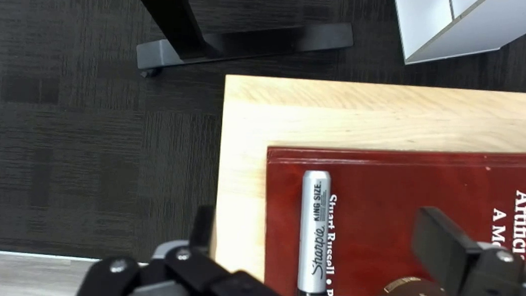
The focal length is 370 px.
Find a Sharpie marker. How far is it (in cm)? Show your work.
Position in the image: (314, 231)
Edges: (299, 234), (327, 235)
Span in the image = √((327 - 299)² + (235 - 234)²) = 28 px
Actual span ≈ 2.1 cm
Distance from the camera = focal length × actual span / span in the image = 370 × 2.1 / 28 = 27.8 cm
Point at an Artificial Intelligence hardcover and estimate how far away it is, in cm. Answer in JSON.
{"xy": [385, 210], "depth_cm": 28.7}
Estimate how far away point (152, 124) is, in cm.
119.8
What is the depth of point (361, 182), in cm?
28.7
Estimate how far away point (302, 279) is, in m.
0.28
